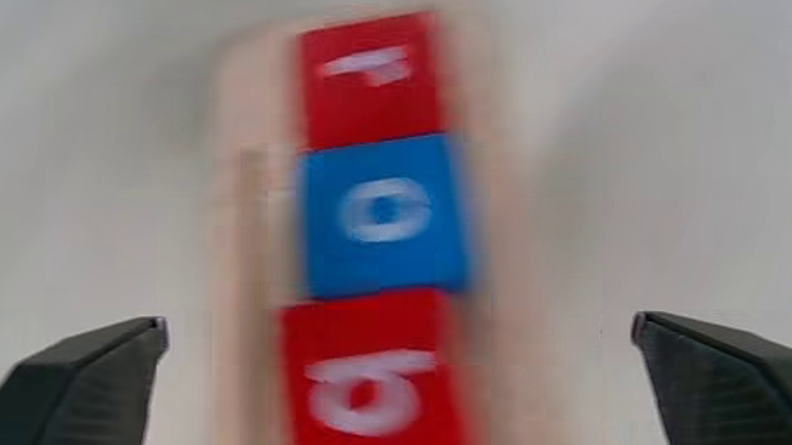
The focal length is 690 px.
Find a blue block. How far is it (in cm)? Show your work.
Location: (382, 202)
Edge pixels: (302, 229), (463, 210)
Apparent size = sqrt((463 - 302)**2 + (229 - 210)**2) = 162 px
Actual size ~ 3.0 cm
Depth = focal length * actual size / apparent size = 690 * 3.0 / 162 = 12.8 cm
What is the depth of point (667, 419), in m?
0.096
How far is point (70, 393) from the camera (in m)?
0.071
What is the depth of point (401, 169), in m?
0.131
